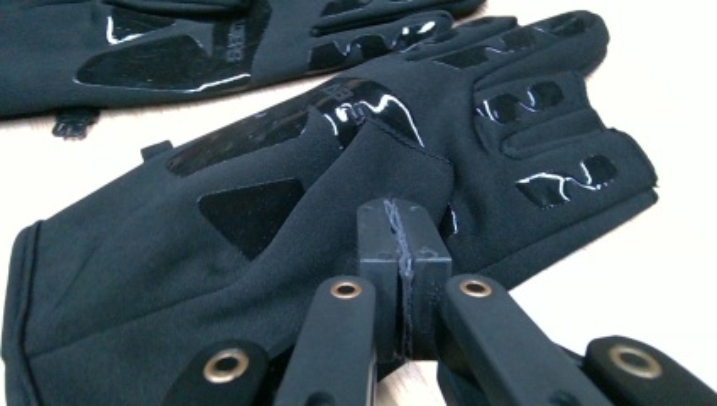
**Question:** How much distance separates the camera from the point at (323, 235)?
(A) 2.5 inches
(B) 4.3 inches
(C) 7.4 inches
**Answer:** (B) 4.3 inches

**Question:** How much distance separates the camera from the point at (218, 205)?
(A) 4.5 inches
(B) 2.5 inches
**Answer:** (A) 4.5 inches

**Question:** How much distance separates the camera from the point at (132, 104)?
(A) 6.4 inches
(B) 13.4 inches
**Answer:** (A) 6.4 inches

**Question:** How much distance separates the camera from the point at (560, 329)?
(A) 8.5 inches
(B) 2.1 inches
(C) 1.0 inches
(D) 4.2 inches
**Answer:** (D) 4.2 inches

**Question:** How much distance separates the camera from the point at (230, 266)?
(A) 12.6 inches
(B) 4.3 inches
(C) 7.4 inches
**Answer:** (B) 4.3 inches

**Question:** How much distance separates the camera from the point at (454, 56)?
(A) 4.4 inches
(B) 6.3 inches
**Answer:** (B) 6.3 inches

